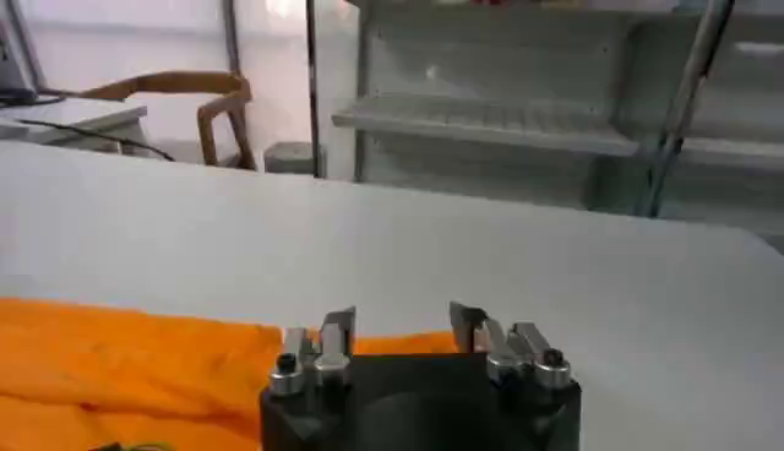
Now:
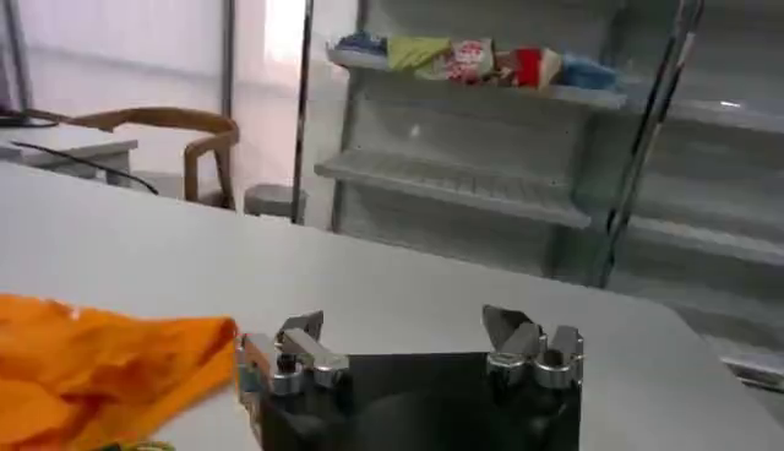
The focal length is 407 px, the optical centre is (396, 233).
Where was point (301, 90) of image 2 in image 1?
[309, 36]
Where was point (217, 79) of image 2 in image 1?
[222, 36]
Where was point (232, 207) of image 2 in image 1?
[252, 168]
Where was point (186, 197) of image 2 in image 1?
[206, 162]
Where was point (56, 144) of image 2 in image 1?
[64, 118]
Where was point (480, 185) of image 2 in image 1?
[511, 120]
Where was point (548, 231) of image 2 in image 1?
[589, 161]
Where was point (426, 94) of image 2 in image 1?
[445, 24]
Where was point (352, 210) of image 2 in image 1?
[375, 159]
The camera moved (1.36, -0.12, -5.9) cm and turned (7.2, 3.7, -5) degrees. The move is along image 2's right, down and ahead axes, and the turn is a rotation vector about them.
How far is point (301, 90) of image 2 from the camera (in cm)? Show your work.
Match in image 1: (309, 36)
Lens distortion: small
Without the rotation = (309, 36) rotated by (-7.2, -3.7, 5) degrees = (301, 86)
Disparity in y = 86 − 90 = -4 px, too small to triangulate
Depth ≈ 118.6 cm
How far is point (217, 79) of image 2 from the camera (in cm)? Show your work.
Match in image 1: (222, 36)
Lens distortion: small
Without the rotation = (222, 36) rotated by (-7.2, -3.7, 5) degrees = (216, 76)
Disparity in y = 76 − 79 = -3 px, too small to triangulate
Depth ≈ 197.8 cm
